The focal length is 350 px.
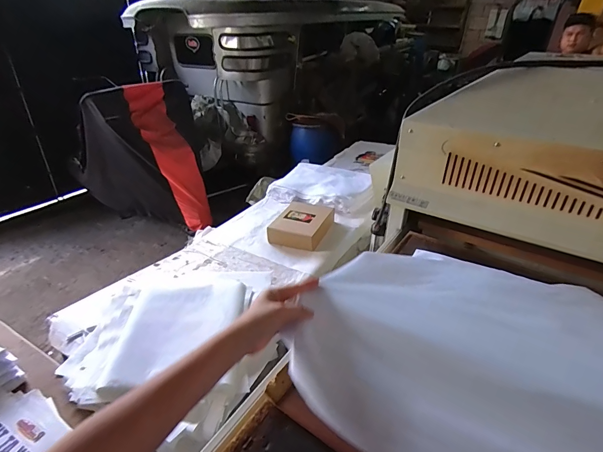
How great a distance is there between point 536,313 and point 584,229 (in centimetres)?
45.5

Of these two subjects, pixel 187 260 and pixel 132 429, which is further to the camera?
pixel 187 260

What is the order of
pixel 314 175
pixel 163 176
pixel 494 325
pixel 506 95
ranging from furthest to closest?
pixel 163 176 > pixel 314 175 > pixel 506 95 > pixel 494 325

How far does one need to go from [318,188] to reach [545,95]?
1.054 metres

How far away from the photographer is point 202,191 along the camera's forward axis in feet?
9.139

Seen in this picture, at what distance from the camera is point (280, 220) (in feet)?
4.860

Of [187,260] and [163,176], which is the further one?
[163,176]

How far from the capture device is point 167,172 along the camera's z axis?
265.5 cm

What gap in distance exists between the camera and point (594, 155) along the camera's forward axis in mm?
777

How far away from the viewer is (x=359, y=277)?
1.921 feet

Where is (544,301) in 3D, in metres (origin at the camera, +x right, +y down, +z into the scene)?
(0.452, 0.141, 0.646)

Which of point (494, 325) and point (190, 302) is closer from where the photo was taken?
point (494, 325)

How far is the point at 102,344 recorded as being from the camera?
0.906 meters

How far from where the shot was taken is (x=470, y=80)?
0.984m

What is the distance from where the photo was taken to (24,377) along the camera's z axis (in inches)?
32.44

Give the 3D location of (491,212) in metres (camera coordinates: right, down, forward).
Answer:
(0.543, -0.037, 0.992)

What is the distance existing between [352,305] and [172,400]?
279mm

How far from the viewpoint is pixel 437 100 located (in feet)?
3.230

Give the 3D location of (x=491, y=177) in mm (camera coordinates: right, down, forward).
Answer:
(509, -131, 930)

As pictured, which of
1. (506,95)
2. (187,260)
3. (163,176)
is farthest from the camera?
(163,176)

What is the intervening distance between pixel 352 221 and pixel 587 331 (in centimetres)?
111.8

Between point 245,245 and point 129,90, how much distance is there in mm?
1779

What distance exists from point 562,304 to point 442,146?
1.613ft
